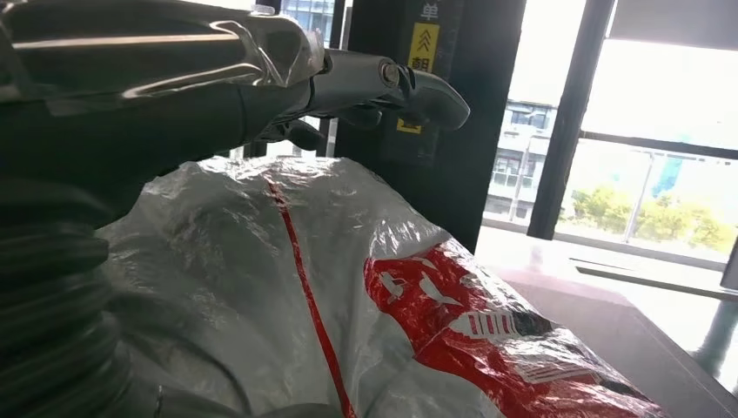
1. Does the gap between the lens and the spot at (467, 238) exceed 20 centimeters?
Yes.
